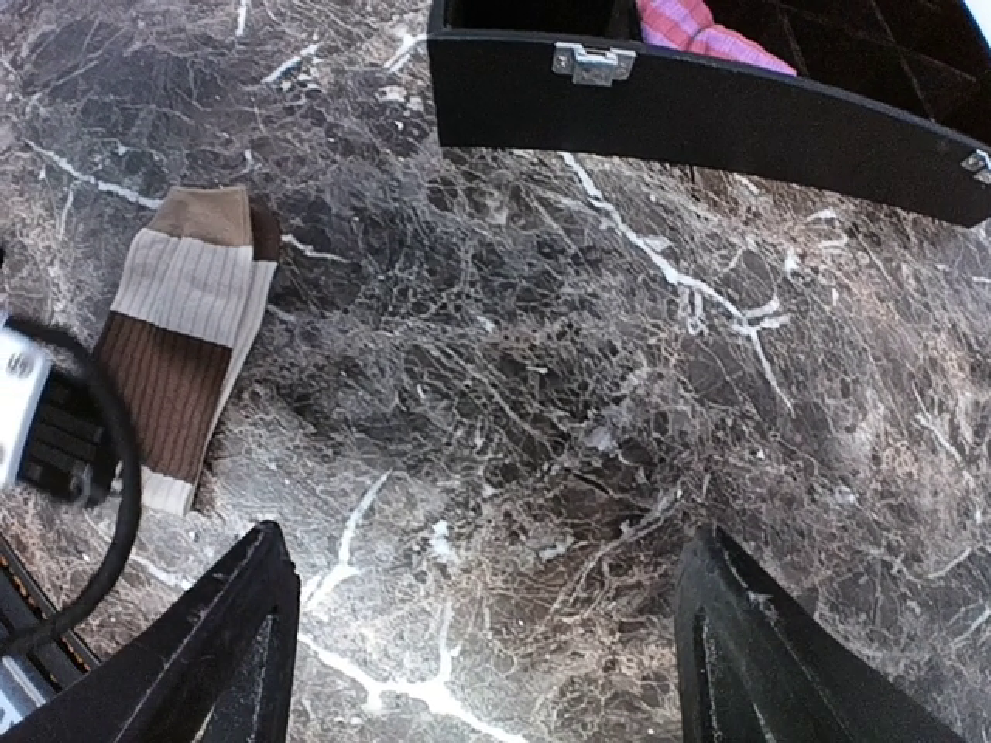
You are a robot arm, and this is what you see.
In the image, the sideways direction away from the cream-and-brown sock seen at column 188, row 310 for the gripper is right.
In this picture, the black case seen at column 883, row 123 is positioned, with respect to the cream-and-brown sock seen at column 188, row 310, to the right.
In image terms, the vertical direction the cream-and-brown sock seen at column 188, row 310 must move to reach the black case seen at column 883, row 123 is up.
